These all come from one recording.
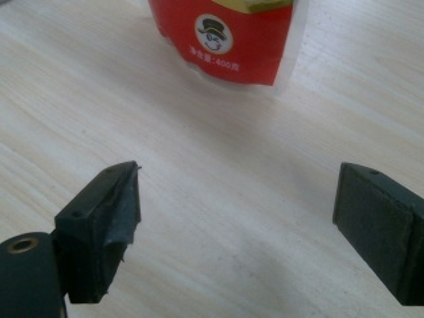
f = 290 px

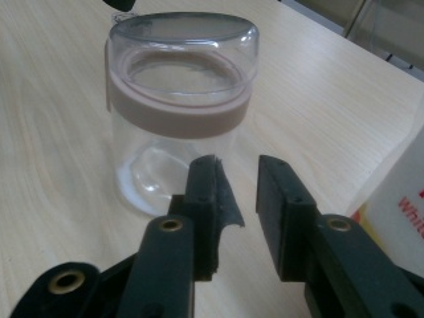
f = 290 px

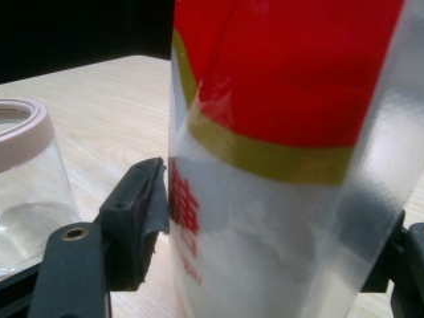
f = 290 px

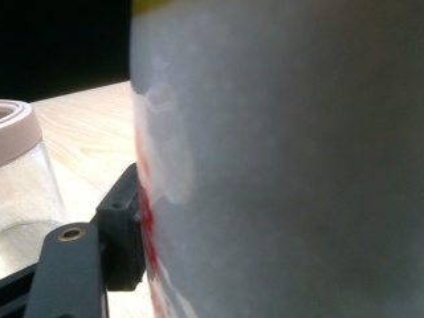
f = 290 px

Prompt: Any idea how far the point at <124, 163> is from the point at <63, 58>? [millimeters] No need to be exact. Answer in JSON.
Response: {"result_mm": 453}

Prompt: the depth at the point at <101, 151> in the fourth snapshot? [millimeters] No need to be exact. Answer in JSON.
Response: {"result_mm": 329}

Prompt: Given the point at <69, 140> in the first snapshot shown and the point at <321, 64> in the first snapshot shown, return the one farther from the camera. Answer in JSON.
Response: {"result": "point at <321, 64> in the first snapshot shown"}

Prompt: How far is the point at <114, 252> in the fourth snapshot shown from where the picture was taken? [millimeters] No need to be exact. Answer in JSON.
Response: {"result_mm": 72}

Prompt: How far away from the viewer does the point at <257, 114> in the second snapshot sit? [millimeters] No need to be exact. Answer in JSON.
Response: {"result_mm": 309}

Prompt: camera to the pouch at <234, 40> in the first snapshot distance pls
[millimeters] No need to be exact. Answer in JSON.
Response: {"result_mm": 144}

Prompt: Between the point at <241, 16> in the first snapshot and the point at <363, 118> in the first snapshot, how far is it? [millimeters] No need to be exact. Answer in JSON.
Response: {"result_mm": 104}

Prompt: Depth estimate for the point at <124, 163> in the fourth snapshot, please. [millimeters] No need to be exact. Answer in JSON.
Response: {"result_mm": 298}

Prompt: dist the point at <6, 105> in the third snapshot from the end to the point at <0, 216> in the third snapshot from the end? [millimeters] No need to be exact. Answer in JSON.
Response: {"result_mm": 119}

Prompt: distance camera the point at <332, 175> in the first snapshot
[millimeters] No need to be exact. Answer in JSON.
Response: {"result_mm": 157}

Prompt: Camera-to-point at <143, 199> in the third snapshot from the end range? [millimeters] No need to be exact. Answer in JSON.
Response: {"result_mm": 191}

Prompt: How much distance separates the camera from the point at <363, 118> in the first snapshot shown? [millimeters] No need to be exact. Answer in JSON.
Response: {"result_mm": 181}

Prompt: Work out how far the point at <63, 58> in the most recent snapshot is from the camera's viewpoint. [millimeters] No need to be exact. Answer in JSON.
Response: {"result_mm": 618}

